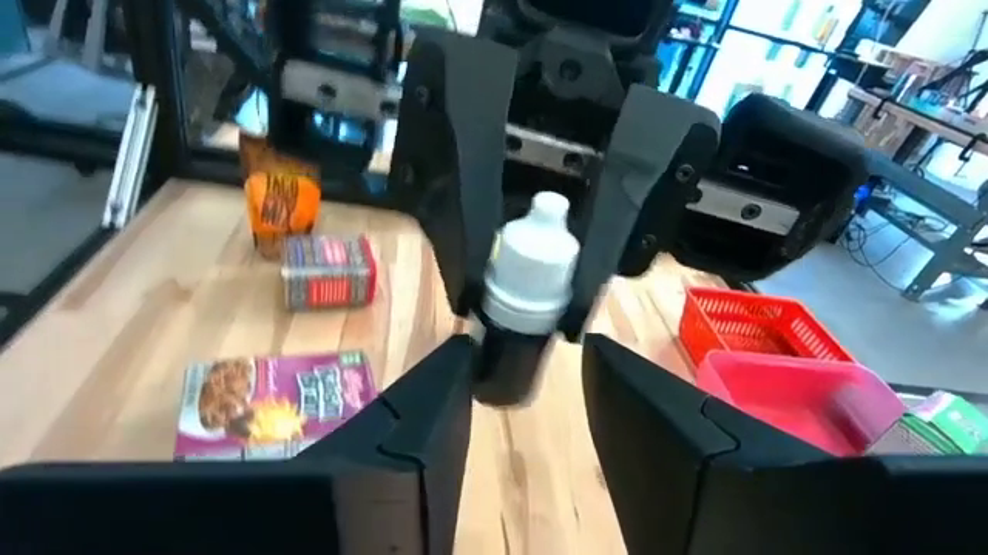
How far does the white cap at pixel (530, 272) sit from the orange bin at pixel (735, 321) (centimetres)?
57.1 cm.
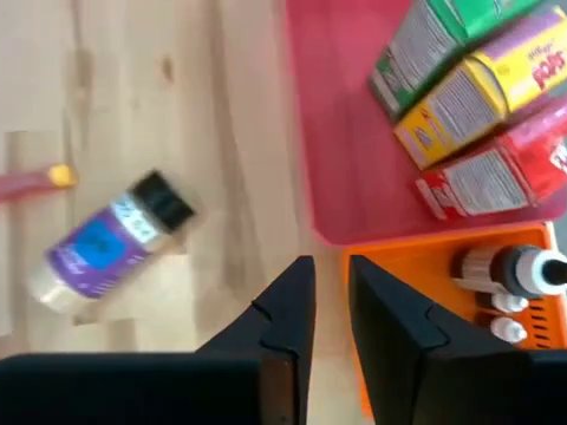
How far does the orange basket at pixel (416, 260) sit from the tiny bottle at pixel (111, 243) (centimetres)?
23.1 cm.
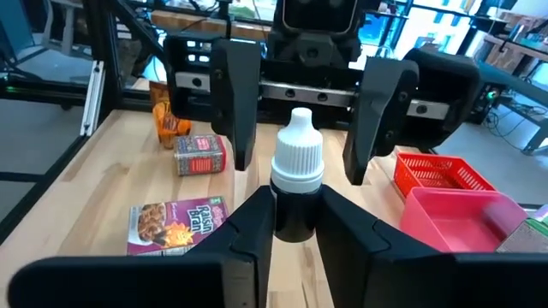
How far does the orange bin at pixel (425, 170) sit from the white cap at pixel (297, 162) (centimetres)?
57.7 cm.
